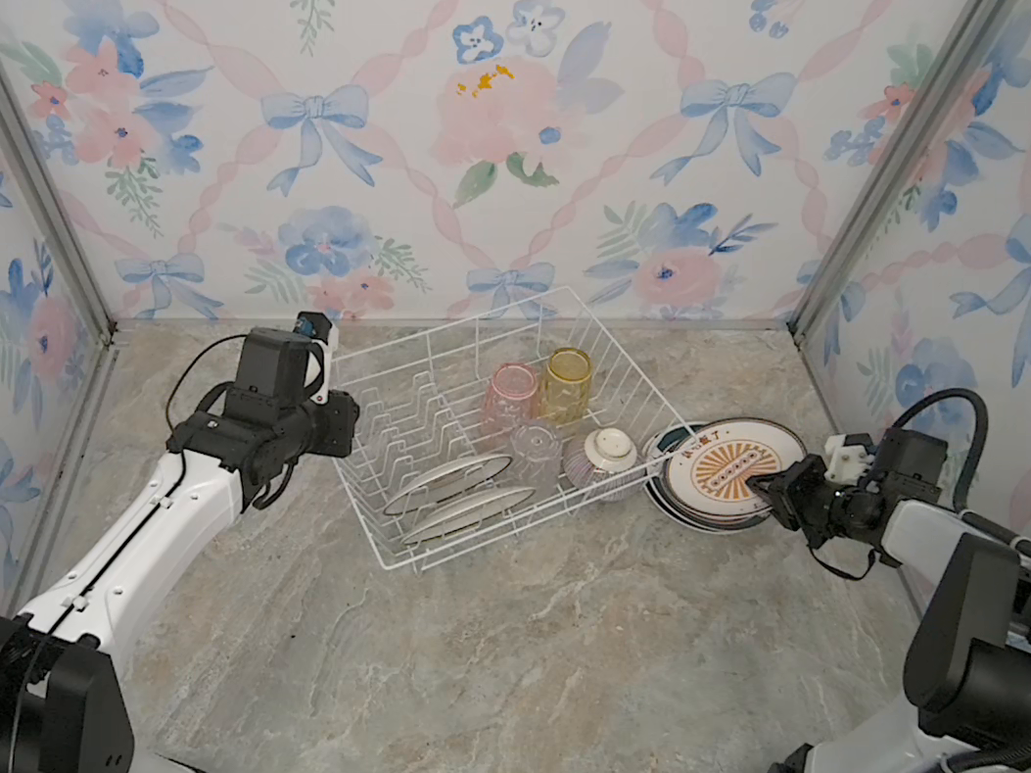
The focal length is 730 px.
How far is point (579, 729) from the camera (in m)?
0.832
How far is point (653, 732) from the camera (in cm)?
82.8
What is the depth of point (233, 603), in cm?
92.5
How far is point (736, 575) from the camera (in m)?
0.952
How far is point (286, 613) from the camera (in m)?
0.917
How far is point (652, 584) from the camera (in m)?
0.942
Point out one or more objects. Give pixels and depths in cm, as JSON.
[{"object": "pink glass cup", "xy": [513, 398], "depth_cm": 98.8}, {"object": "clear glass cup", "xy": [529, 459], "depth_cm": 93.2}]
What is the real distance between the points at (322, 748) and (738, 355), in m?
0.867
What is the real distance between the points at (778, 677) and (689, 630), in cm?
10.9
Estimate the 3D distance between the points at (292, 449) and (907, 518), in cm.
57.1
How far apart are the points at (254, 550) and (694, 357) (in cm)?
75.4
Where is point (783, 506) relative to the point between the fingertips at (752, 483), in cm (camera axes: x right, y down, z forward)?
-0.6, 1.6, -9.2
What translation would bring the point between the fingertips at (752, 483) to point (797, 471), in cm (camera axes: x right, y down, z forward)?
0.6, -2.5, -9.9
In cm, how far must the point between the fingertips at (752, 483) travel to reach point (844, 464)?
11.0
